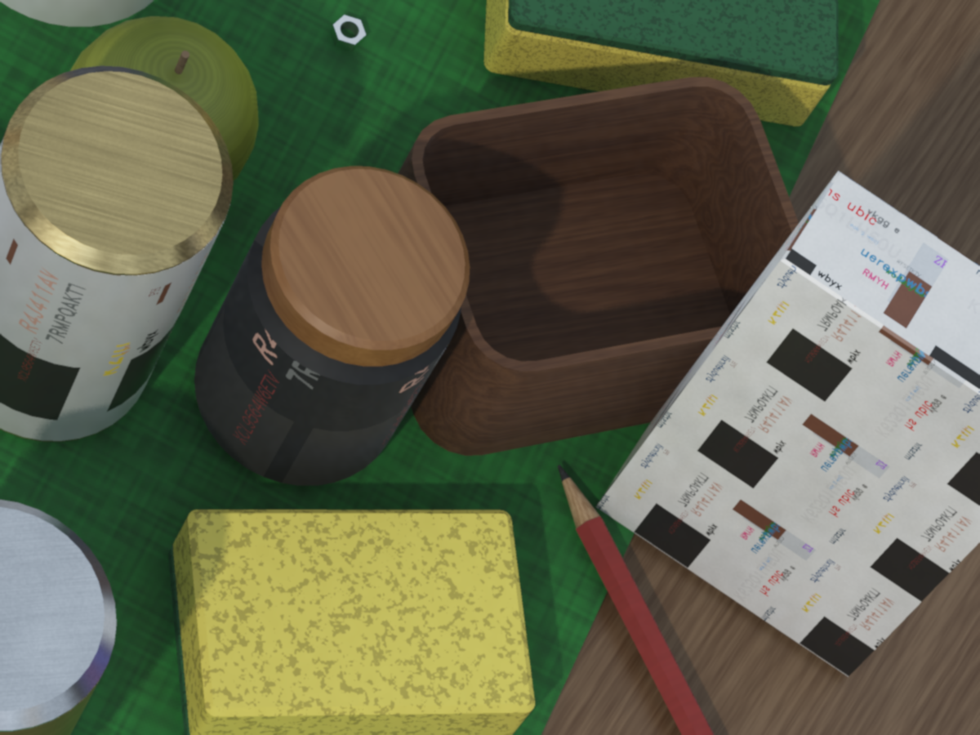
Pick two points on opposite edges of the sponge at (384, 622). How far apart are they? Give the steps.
Physical span ≈ 10.4 cm
Endpoints: (174, 622), (524, 622)
Span in the image = 524 - 174 = 350 px
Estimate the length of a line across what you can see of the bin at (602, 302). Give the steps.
Physical span ≈ 10.7 cm
Endpoints: (569, 96), (622, 427)
Span in the image = √((622 - 569)² + (427 - 96)²) = 335 px
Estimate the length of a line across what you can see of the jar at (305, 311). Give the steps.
Physical span ≈ 6.3 cm
Endpoints: (236, 277), (429, 374)
Span in the image = √((429 - 236)² + (374 - 277)²) = 216 px
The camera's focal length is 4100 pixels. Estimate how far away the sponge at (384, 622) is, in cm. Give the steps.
Depth = focal length × physical span / span in the image = 4100 × 10.4 / 350 = 121.8 cm
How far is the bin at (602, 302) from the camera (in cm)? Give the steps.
Depth = focal length × physical span / span in the image = 4100 × 10.7 / 335 = 131.0 cm
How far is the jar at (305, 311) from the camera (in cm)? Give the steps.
Depth = focal length × physical span / span in the image = 4100 × 6.3 / 216 = 119.6 cm
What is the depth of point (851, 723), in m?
1.276
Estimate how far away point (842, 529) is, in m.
1.217
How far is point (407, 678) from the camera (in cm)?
120.3
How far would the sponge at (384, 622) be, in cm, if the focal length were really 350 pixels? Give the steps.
Depth = focal length × physical span / span in the image = 350 × 10.4 / 350 = 10.4 cm
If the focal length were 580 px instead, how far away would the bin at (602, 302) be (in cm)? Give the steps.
Depth = focal length × physical span / span in the image = 580 × 10.7 / 335 = 18.5 cm
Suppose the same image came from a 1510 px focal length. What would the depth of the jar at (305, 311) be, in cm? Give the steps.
Depth = focal length × physical span / span in the image = 1510 × 6.3 / 216 = 44.0 cm
